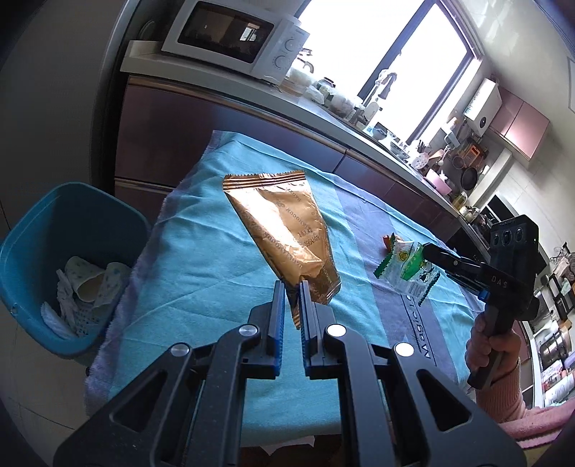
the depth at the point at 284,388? about 13.1 centimetres
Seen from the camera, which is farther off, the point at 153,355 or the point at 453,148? the point at 453,148
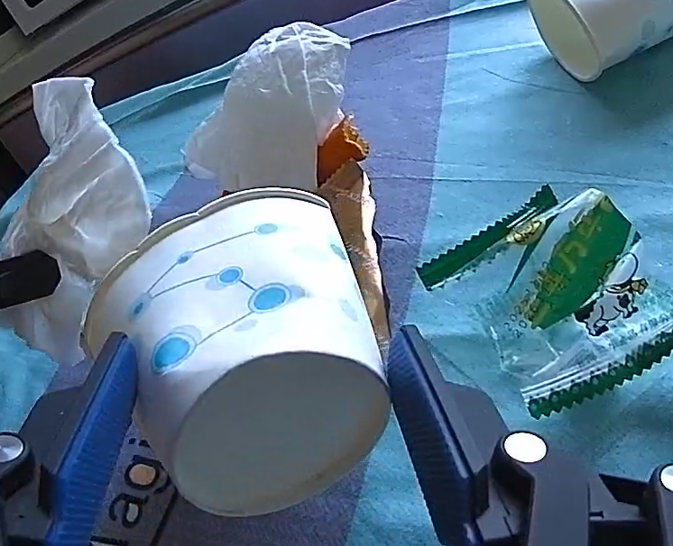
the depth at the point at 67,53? about 65.4 centimetres
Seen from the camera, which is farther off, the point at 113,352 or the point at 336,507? the point at 336,507
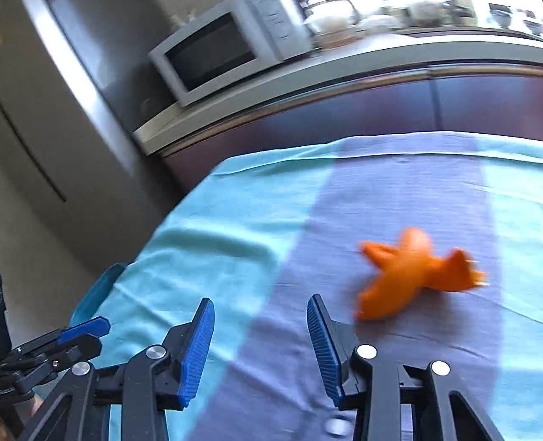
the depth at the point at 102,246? about 98.1 centimetres
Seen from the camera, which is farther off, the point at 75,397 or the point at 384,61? the point at 384,61
